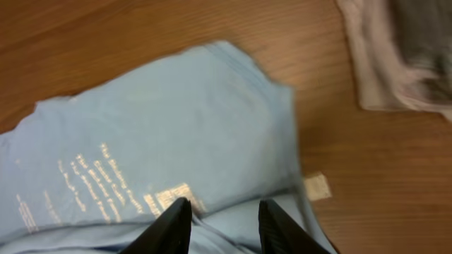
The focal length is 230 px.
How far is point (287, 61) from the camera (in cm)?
24.4
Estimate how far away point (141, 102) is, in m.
0.30
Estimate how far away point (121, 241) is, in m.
0.34
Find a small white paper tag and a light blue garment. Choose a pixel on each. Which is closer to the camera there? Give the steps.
Small white paper tag: pixel (316, 183), depth: about 25.2 cm
Light blue garment: pixel (179, 131), depth: about 28.9 cm
Comparison: 25.2 < 28.9
Answer: small white paper tag
